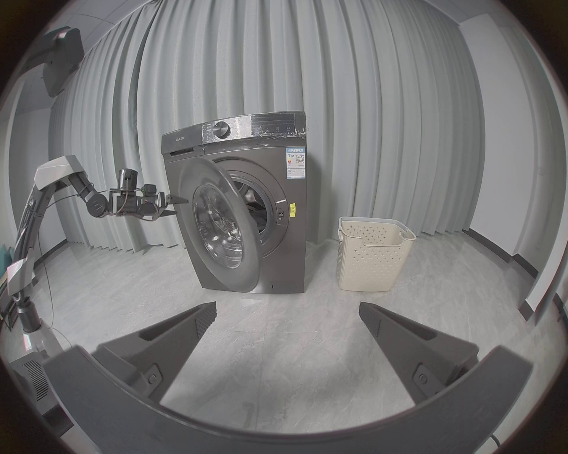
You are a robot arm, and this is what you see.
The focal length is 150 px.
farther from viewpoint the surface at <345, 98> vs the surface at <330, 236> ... The surface at <330, 236>.
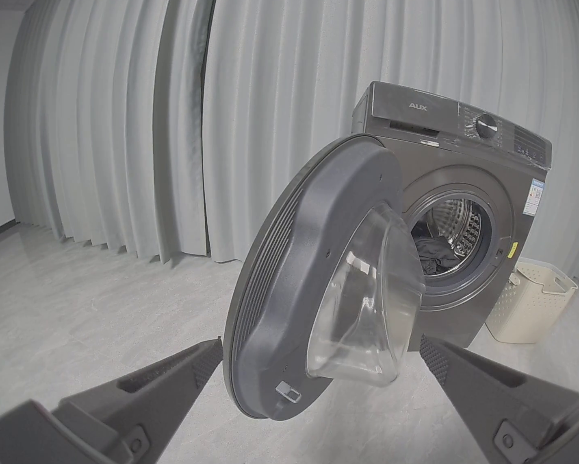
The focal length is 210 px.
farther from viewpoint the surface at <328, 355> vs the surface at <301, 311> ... The surface at <328, 355>.
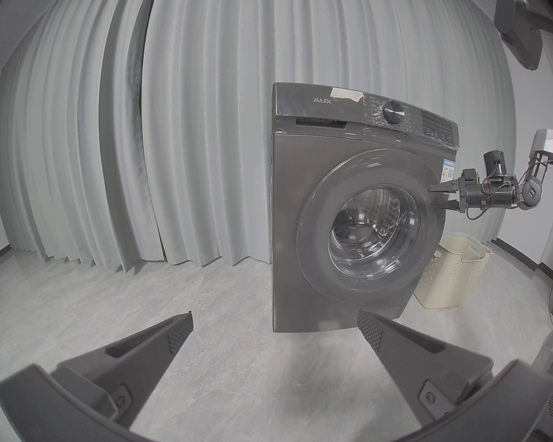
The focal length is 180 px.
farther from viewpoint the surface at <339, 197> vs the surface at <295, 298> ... The surface at <295, 298>.
